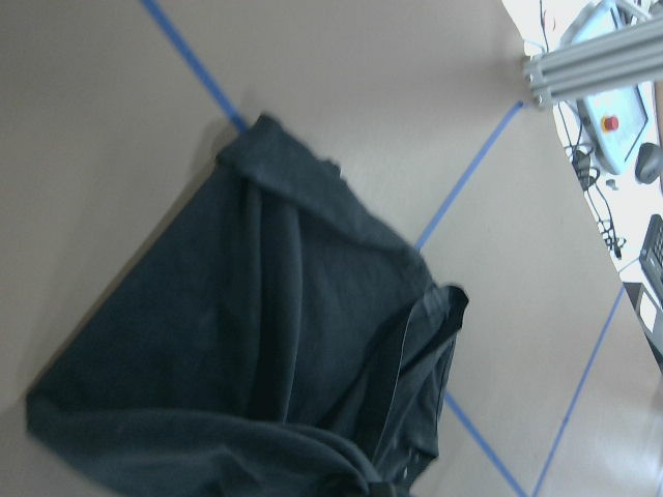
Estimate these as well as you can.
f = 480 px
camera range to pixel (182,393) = 34.6 cm
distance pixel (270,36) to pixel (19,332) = 29.0 cm
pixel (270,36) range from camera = 40.3 cm
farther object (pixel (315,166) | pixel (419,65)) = pixel (419,65)
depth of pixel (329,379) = 43.8 cm
